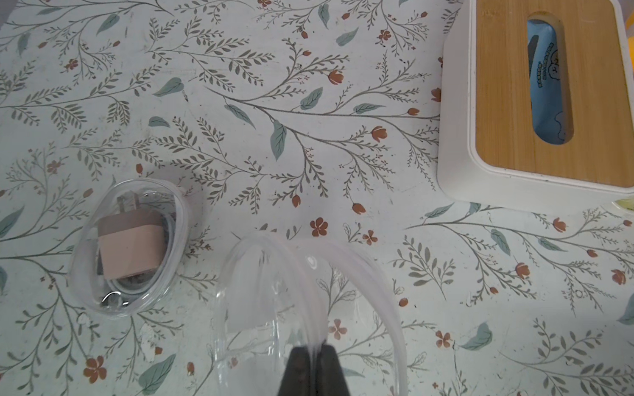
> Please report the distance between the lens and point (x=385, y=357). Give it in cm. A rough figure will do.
21 cm
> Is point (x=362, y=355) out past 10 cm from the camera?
yes
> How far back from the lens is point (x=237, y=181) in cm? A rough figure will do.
26 cm
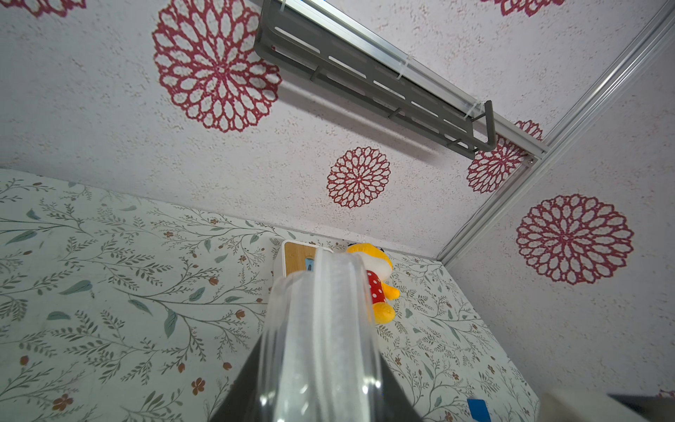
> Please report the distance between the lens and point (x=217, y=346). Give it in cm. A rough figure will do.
34 cm
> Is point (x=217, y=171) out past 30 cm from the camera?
yes
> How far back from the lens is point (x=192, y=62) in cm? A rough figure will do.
40 cm
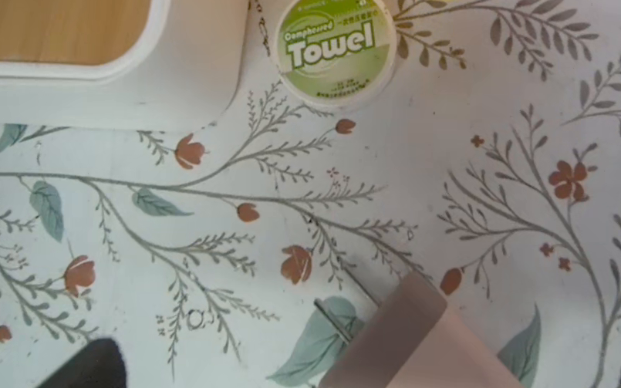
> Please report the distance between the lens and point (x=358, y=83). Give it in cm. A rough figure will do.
18 cm
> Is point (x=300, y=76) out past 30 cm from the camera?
no
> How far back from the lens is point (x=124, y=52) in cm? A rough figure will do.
14 cm
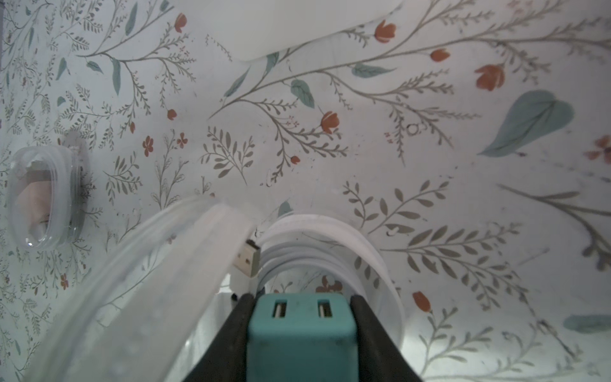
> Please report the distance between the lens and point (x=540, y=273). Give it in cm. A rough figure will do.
9 cm
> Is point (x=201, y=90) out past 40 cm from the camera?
no
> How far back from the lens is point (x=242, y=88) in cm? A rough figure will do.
16 cm
